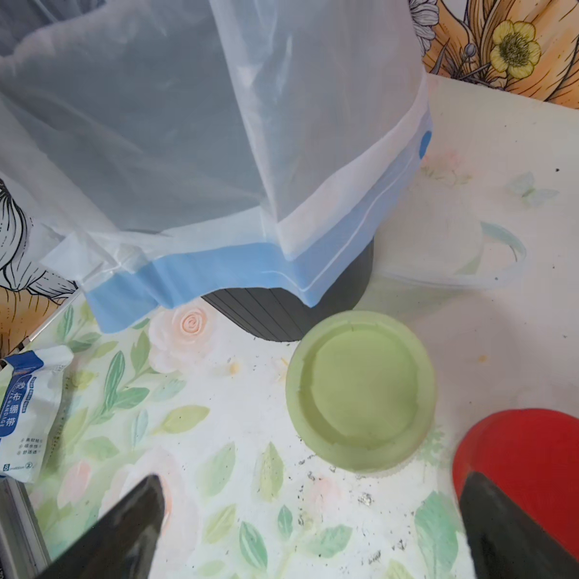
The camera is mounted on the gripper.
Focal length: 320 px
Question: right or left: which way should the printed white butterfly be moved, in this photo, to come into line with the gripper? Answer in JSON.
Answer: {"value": "left"}

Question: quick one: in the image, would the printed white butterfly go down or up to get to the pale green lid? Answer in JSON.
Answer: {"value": "down"}

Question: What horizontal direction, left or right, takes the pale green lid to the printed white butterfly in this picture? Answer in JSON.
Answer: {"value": "right"}

